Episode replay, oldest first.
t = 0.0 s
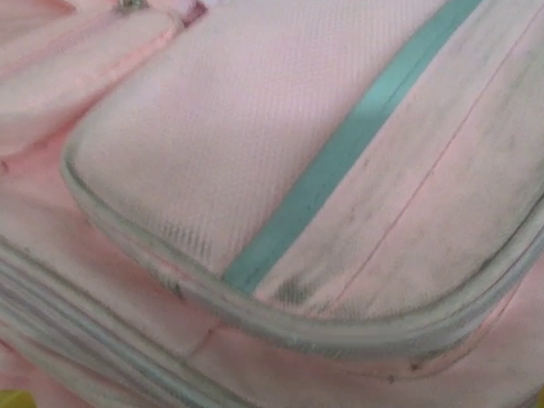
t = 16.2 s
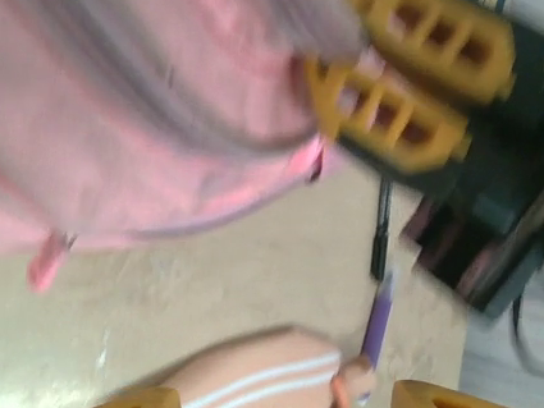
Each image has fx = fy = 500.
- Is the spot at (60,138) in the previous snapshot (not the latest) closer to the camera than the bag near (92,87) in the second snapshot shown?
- no
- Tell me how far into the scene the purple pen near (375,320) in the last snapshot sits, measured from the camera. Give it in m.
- 0.458 metres
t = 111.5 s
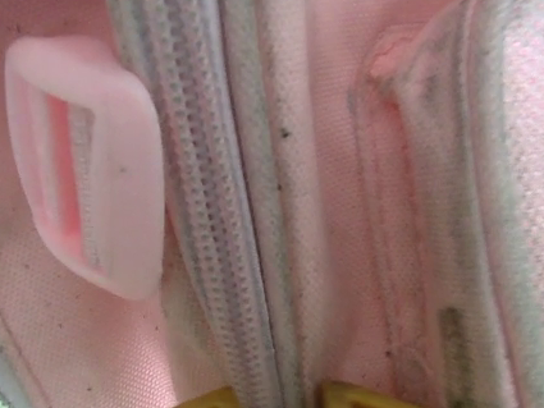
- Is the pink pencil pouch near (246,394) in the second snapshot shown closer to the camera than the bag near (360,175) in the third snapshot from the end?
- no
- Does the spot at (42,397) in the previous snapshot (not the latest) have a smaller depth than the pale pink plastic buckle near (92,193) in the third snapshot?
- no
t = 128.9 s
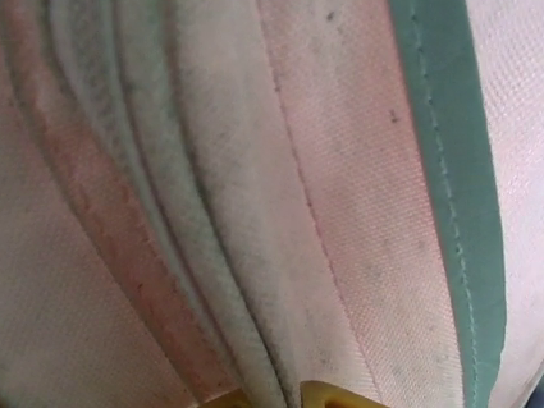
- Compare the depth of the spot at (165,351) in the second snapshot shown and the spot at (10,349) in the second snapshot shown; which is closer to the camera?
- the spot at (10,349) in the second snapshot shown
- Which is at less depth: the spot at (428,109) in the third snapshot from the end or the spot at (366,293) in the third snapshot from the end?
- the spot at (428,109) in the third snapshot from the end
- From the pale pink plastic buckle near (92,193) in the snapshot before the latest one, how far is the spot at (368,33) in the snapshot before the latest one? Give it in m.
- 0.056 metres
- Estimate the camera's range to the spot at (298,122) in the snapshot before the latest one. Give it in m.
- 0.080 metres
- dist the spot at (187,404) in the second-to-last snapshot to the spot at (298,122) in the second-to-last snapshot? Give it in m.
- 0.050 metres
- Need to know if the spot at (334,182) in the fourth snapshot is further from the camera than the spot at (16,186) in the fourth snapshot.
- yes
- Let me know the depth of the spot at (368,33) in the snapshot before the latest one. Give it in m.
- 0.093 metres
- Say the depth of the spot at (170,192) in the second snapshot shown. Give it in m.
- 0.167 metres
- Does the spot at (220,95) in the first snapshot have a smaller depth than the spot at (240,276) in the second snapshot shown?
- yes
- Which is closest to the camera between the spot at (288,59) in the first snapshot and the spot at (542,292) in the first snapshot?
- the spot at (542,292) in the first snapshot
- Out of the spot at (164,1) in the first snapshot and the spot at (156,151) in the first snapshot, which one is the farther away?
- the spot at (164,1) in the first snapshot
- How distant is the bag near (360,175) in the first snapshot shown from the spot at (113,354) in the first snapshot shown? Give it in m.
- 0.085 metres
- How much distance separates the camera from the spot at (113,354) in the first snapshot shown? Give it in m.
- 0.138 metres
